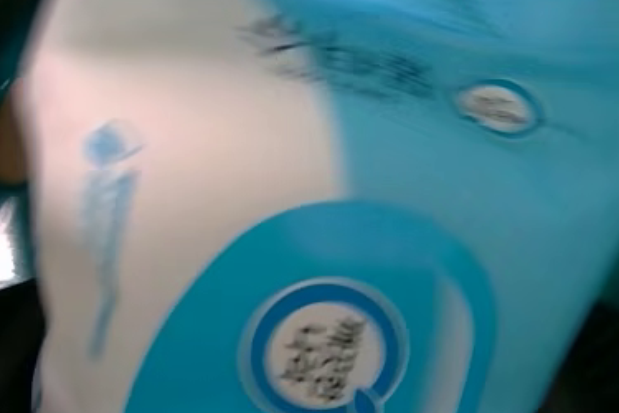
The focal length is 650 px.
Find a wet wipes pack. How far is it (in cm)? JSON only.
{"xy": [347, 174], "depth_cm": 7.7}
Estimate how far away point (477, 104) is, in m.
0.084
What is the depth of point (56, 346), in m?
0.081
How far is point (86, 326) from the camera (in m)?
0.079
